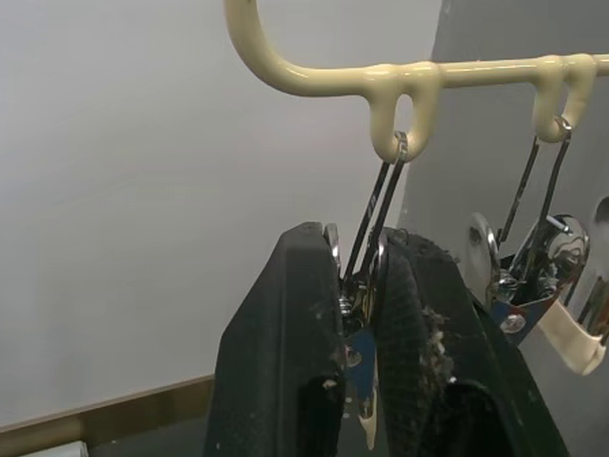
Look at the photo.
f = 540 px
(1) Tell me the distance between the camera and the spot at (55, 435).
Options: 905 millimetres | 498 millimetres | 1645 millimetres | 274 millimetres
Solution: 905 millimetres
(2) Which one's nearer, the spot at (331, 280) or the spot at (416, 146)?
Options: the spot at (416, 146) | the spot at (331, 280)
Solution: the spot at (331, 280)
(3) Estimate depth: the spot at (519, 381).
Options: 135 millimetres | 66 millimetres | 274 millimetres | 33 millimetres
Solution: 66 millimetres
